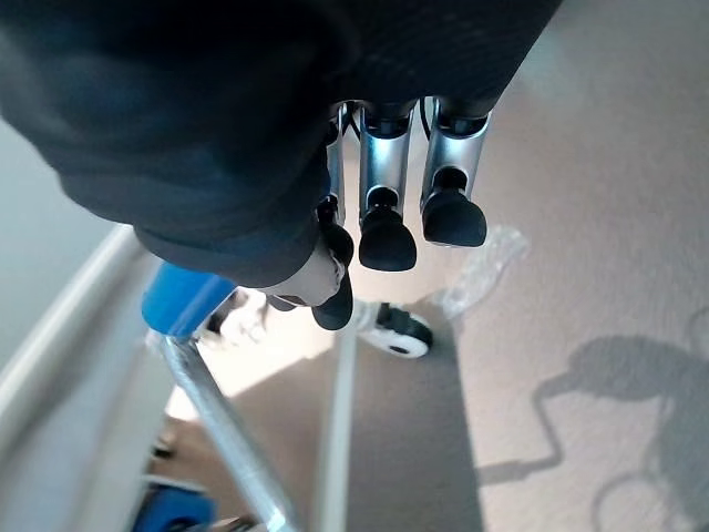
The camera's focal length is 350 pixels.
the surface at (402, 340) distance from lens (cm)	56.2
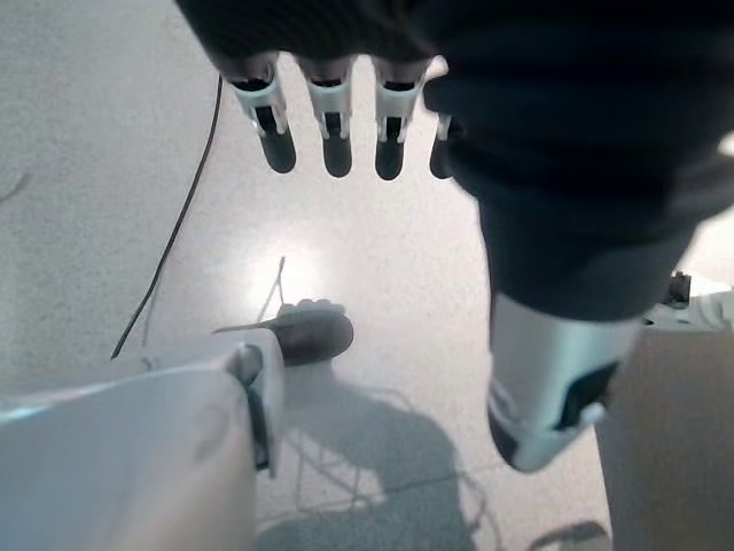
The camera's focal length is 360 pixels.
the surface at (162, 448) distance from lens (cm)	18.0
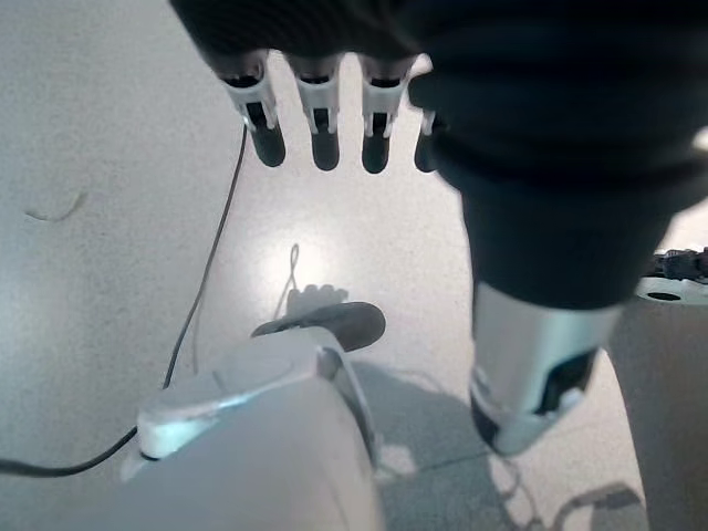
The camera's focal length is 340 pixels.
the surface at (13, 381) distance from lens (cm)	45.6
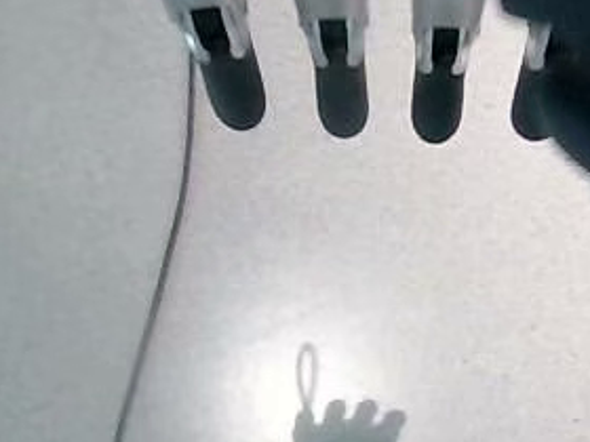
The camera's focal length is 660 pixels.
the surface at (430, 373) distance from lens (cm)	53.5
